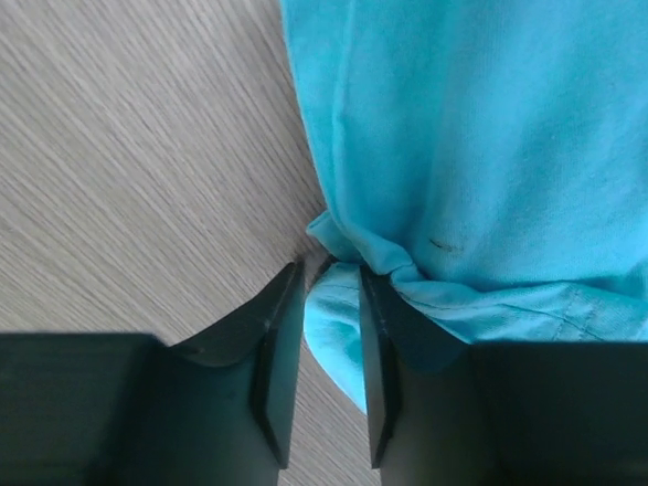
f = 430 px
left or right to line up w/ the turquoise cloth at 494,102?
Right, judging by the image.
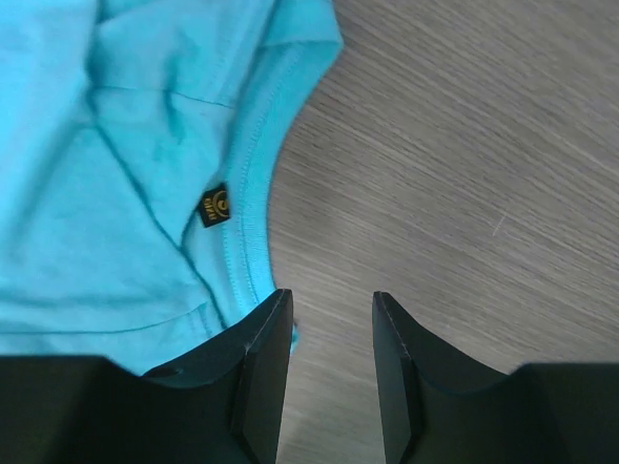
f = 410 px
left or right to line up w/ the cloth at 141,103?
Left, judging by the image.
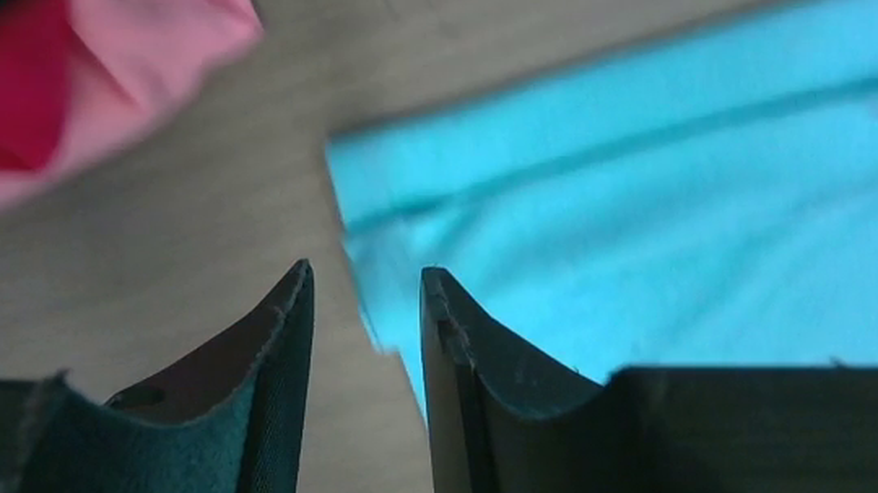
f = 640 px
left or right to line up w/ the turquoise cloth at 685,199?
Right, judging by the image.
